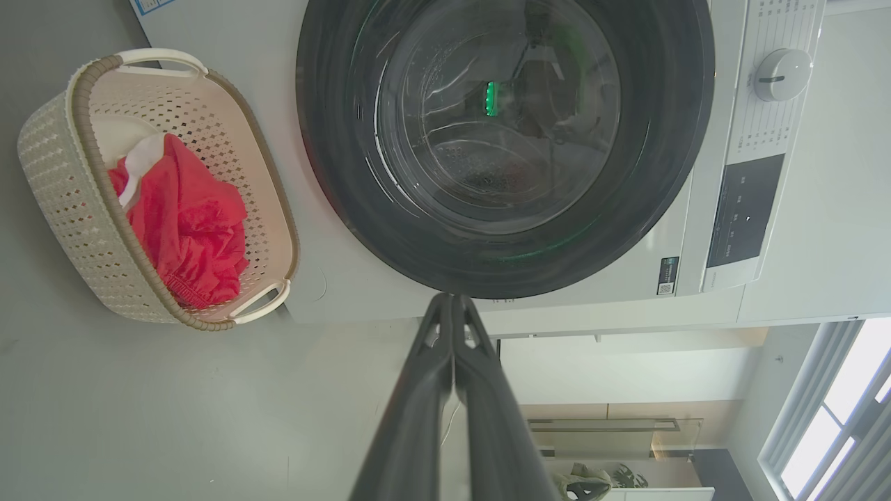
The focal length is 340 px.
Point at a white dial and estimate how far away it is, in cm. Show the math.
Location: (782, 72)
Edge pixels: (755, 74), (809, 74)
Size in the image = 809 - 755 = 54 px
Actual size: about 5.4 cm
Depth = focal length * actual size / size in the image = 340 * 5.4 / 54 = 34.0 cm
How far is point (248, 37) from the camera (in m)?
0.38
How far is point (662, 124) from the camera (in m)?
0.35
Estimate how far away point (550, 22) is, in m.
0.35
